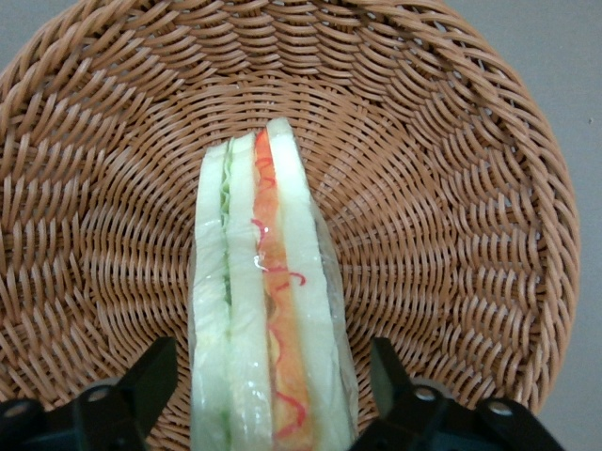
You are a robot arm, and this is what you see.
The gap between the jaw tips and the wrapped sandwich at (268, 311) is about 4.6 centimeters.
